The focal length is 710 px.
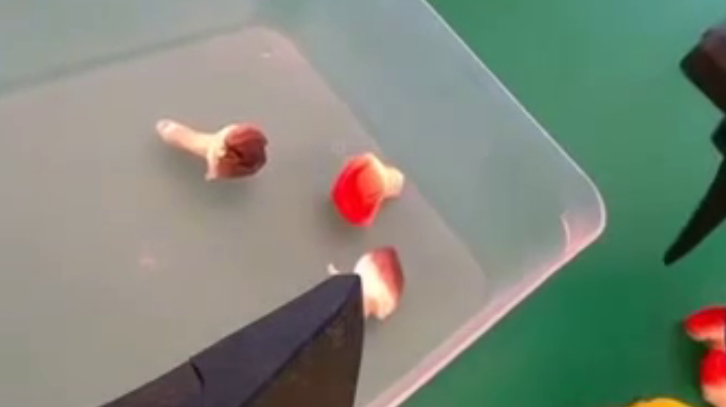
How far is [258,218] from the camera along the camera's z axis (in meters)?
0.28

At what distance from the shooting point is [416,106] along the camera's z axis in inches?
11.82

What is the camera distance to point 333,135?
0.31 meters

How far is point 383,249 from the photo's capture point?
0.28m

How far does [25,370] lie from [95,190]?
66 millimetres

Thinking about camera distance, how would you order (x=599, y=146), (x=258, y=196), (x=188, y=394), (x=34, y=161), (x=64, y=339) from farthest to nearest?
(x=599, y=146) → (x=258, y=196) → (x=34, y=161) → (x=64, y=339) → (x=188, y=394)

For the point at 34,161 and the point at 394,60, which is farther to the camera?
the point at 394,60

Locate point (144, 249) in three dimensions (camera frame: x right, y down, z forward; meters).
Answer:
(-0.073, 0.016, 0.255)

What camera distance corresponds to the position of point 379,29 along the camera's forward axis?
298 mm

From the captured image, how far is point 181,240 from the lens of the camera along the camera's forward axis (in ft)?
0.86

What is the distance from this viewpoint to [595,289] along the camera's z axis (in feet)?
1.05

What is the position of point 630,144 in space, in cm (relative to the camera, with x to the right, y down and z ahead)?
(15.3, -3.4, 39.2)

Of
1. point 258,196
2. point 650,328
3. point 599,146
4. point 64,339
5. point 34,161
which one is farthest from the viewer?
point 599,146

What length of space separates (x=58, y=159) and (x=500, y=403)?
0.18 meters

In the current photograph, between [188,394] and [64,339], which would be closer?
[188,394]

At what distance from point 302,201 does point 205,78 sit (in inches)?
2.65

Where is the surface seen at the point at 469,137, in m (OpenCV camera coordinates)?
(0.044, -0.027, 0.286)

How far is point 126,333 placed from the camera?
0.779 feet

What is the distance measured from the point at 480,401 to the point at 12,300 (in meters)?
0.16

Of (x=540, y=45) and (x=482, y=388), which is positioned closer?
(x=482, y=388)

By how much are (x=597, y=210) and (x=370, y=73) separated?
4.62 inches

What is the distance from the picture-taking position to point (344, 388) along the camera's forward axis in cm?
10.0

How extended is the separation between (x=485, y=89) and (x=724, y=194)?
0.369 ft
